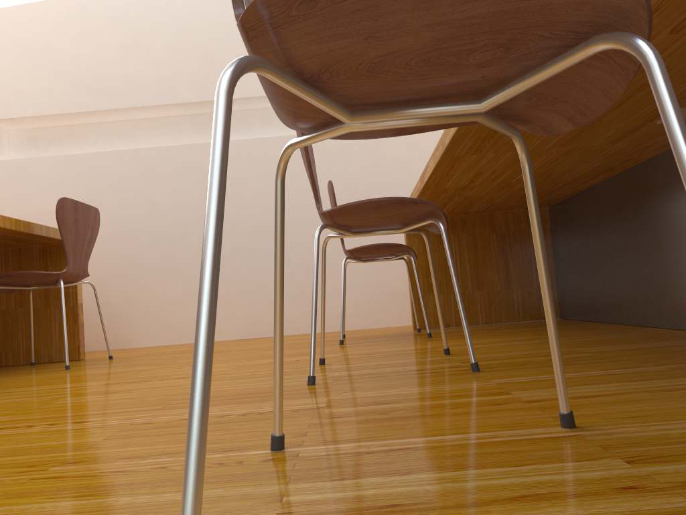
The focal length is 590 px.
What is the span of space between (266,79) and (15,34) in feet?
13.0

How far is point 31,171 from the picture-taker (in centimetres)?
364

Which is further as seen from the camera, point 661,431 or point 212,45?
point 212,45

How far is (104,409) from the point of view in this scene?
1.19 metres

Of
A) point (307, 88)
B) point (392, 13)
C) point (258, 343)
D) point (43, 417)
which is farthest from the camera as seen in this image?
point (258, 343)

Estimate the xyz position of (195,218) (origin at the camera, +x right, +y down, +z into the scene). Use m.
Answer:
(-0.90, -0.23, 3.60)

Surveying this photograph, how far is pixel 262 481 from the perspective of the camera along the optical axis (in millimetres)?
607

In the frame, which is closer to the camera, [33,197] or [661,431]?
[661,431]

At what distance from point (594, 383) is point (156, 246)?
3020 millimetres

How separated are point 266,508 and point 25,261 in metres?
2.73

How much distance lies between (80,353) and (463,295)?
186cm

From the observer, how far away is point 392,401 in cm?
101

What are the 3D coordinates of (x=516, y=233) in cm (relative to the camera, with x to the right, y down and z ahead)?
(87, -12, 297)

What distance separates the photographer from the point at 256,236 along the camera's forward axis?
11.8 ft

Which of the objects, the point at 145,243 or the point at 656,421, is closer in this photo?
the point at 656,421

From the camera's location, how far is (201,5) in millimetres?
3697

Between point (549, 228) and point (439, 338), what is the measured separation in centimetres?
104

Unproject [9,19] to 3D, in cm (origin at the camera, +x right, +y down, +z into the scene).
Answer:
(-209, -149, 372)

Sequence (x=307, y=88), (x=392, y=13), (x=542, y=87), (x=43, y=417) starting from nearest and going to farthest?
1. (x=392, y=13)
2. (x=307, y=88)
3. (x=542, y=87)
4. (x=43, y=417)

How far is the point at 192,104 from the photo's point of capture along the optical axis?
12.1ft

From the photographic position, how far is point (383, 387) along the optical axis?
3.84 ft

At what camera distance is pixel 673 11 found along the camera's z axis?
872 millimetres

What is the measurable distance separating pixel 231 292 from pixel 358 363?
2.05 metres
